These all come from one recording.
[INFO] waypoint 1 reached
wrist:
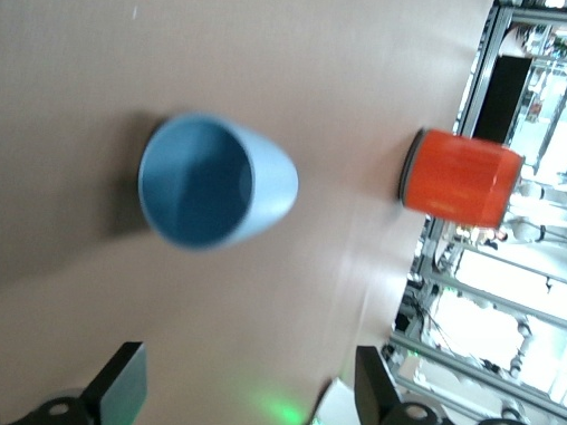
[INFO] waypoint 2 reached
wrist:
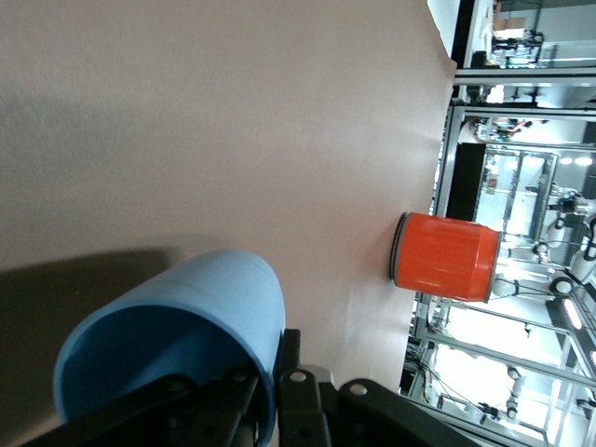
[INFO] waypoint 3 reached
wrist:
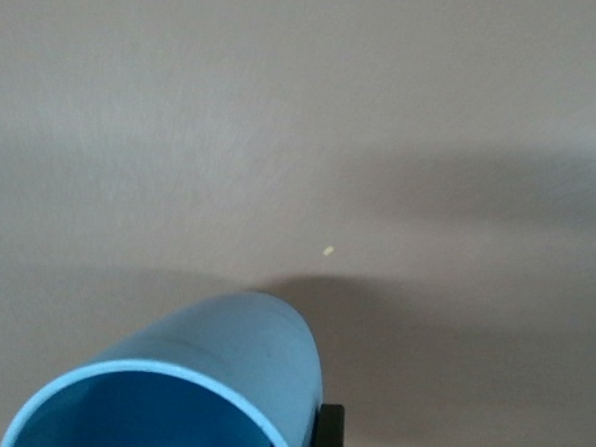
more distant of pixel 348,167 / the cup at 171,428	Pixel 348,167
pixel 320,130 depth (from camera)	0.233 m
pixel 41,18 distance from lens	0.245 m
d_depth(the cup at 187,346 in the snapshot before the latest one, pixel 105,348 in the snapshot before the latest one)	0.046 m
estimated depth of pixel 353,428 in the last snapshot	0.246 m
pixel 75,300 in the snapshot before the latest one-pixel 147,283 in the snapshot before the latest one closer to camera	Pixel 147,283 in the snapshot before the latest one
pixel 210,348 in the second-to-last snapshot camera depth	0.194 m
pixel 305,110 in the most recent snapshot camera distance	0.233 m
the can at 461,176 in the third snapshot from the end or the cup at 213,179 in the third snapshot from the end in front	The cup
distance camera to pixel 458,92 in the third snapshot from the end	1.156 m
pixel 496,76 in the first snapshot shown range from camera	1.815 m
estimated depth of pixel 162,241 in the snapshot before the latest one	0.210 m
